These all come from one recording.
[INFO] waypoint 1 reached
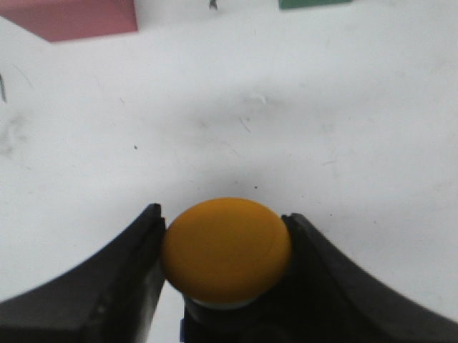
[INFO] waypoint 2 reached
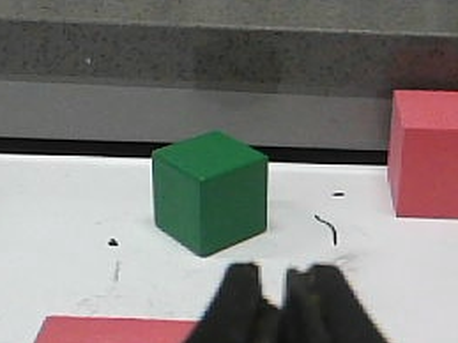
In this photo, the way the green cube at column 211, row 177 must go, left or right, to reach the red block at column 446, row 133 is right.
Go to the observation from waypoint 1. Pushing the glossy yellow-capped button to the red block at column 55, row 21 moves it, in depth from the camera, farther
